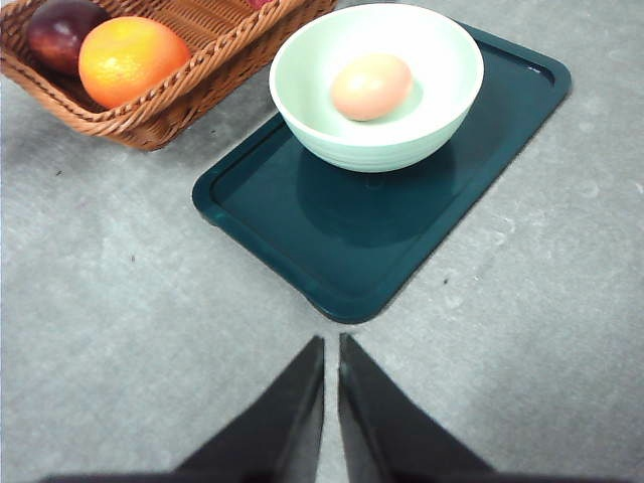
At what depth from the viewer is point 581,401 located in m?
0.237

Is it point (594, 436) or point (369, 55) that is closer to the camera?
point (594, 436)

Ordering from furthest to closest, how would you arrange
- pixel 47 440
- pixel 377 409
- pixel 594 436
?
pixel 47 440, pixel 594 436, pixel 377 409

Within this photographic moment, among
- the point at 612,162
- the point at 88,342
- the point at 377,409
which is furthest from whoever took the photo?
the point at 612,162

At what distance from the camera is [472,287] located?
0.901 ft

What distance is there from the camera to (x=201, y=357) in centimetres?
26.7

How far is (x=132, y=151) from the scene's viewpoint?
360mm

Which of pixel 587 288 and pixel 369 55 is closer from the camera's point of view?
pixel 587 288

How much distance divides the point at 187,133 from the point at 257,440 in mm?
329

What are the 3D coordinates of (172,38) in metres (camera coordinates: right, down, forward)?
(-0.116, -0.148, 0.335)

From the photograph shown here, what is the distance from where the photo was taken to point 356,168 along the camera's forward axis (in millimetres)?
284

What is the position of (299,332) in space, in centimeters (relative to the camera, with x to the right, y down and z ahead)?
(-1.9, 5.5, 27.0)

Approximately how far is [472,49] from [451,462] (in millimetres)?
282

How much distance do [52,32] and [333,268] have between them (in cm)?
28.5

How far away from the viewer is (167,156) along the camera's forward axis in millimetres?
354

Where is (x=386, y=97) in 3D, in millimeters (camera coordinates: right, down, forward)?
(39, -100, 318)

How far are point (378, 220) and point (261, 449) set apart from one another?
23.7cm

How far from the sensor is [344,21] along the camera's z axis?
1.069 ft

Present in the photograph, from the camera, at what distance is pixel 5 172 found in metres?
0.361

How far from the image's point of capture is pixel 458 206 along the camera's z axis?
0.297m

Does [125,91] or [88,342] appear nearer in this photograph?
[88,342]

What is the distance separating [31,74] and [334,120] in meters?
0.215

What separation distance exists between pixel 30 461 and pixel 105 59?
253 millimetres
